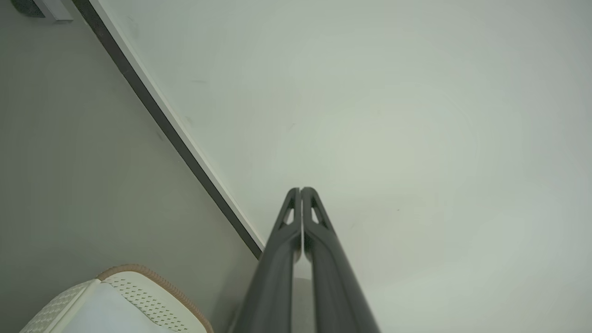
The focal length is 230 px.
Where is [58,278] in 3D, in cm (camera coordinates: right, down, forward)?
(-41.8, 17.9, 36.9)

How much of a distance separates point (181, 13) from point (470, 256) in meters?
1.20

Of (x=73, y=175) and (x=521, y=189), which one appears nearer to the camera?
(x=73, y=175)

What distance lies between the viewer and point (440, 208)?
73.6 cm

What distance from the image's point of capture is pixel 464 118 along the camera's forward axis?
0.58 metres

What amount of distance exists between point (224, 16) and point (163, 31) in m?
0.17

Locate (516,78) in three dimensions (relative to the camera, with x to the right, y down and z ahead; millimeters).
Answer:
(536, -238, 521)

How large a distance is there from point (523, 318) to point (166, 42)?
179.2 cm

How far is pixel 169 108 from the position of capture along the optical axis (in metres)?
0.65

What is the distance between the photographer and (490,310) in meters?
0.98

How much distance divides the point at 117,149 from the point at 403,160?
2.525 ft

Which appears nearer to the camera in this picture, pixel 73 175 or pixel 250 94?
pixel 73 175

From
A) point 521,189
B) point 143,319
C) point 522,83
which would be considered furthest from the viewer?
point 521,189

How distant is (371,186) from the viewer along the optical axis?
71.9 centimetres

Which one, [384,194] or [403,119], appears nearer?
[403,119]

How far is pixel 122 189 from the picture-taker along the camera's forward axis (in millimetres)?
530

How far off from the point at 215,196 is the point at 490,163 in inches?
34.35

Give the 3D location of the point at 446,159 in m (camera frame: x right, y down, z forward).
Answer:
(0.434, -0.050, 0.647)

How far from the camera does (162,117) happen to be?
664mm

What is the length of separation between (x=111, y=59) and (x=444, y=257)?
1.26 metres

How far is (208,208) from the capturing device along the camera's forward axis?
78.2 centimetres

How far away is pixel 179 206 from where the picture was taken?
67.1 cm

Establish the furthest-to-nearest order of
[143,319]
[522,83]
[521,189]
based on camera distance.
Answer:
[521,189] > [522,83] > [143,319]
